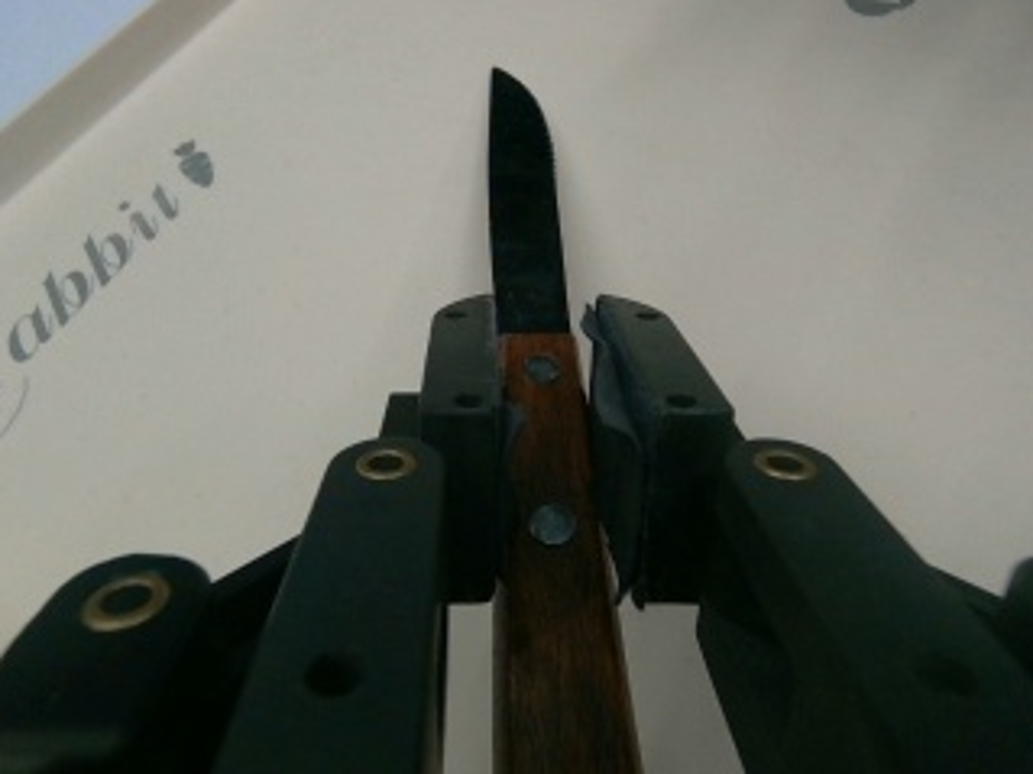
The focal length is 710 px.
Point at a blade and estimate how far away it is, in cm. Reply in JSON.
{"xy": [526, 221], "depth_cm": 14.0}
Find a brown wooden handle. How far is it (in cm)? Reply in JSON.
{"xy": [561, 701], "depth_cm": 7.7}
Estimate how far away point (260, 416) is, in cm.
14.7
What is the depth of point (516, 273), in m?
0.127
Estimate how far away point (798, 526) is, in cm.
6.6
